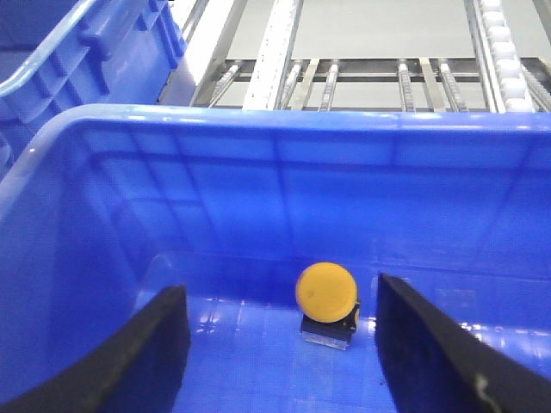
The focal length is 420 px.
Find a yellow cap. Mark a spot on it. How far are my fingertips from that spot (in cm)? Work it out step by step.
Where the fingertips would meet: at (283, 312), depth ≈ 11.7 cm
Yellow cap: at (325, 292), depth ≈ 26.6 cm
Ahead = object depth − fingertip depth = 26.6 − 11.7 = 14.9 cm
Right of the fingertips ≈ 3.0 cm
Down from the fingertips ≈ 2.8 cm
Distance = √(ahead² + right² + down²) = √(14.9² + 3.0² + 2.8²) = 15.5 cm
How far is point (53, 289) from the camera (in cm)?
26.5
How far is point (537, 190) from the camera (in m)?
0.253
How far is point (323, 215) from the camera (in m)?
0.305
